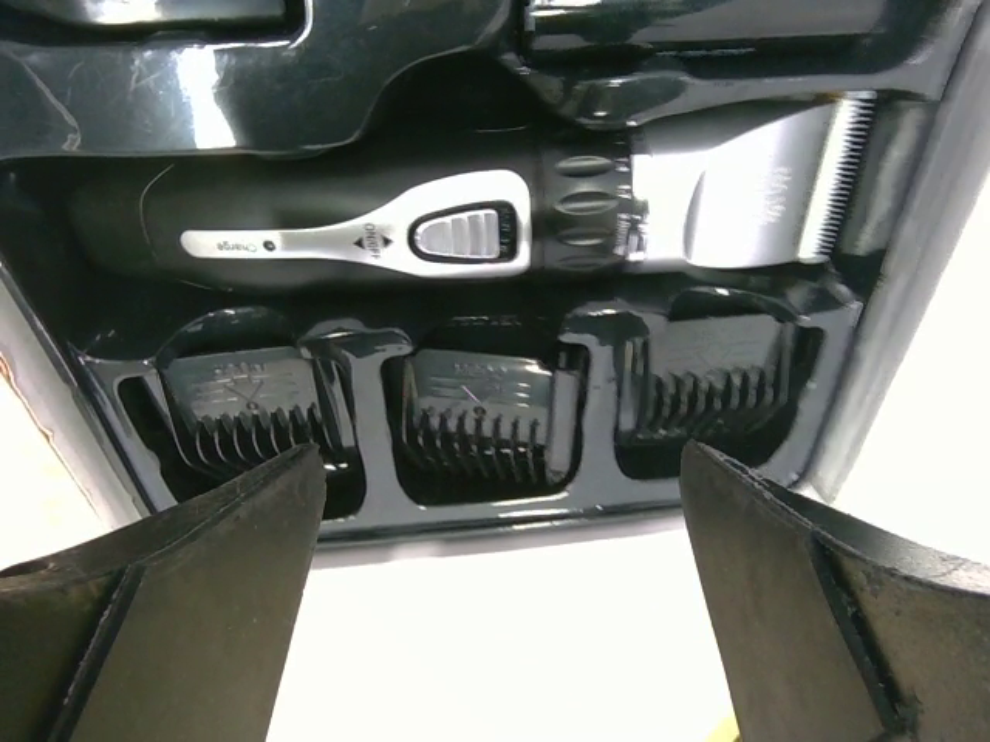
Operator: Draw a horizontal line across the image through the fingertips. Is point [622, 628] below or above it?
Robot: Below.
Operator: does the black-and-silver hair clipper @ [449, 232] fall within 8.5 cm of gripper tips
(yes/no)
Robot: Yes.
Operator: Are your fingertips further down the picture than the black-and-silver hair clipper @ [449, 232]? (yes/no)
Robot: Yes.
